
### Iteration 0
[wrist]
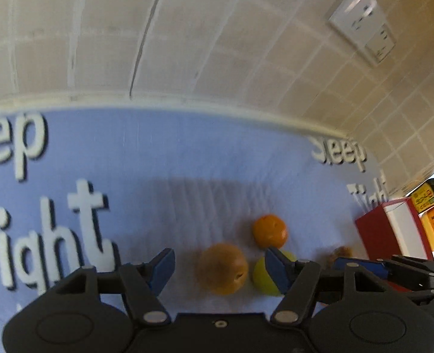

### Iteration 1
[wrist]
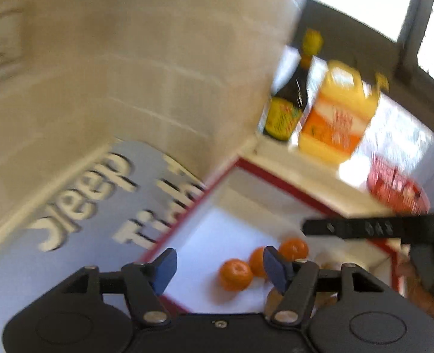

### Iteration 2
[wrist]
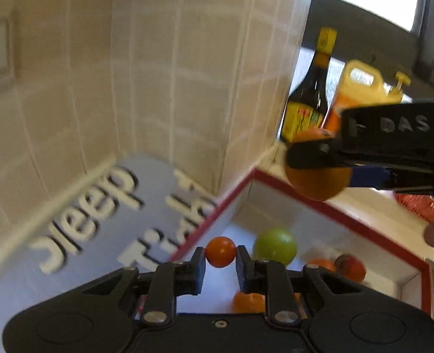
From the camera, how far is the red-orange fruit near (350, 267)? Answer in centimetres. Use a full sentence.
The depth of the red-orange fruit near (350, 267) is 21 cm.
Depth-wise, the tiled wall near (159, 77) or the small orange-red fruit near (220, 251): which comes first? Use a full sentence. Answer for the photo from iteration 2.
Comparing the tiled wall near (159, 77) and the small orange-red fruit near (220, 251), the smaller distance from the camera belongs to the small orange-red fruit.
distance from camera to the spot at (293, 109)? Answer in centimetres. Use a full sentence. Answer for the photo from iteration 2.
The spot at (293, 109) sits 41 cm from the camera.
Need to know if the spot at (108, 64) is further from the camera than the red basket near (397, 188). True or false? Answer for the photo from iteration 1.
false
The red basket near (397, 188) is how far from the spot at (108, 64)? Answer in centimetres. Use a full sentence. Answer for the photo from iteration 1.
A straight line from the spot at (108, 64) to the red basket near (397, 188) would be 60 cm long.
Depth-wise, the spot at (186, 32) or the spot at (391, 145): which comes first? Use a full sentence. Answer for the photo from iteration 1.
Looking at the spot at (186, 32) and the spot at (391, 145), what sits nearer the lens is the spot at (186, 32).
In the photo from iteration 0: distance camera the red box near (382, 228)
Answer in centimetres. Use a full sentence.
Along the camera's viewing axis, the red box near (382, 228) is 28 cm out.
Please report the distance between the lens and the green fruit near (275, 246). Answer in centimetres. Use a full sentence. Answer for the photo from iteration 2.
The estimated depth of the green fruit near (275, 246) from the camera is 22 cm.
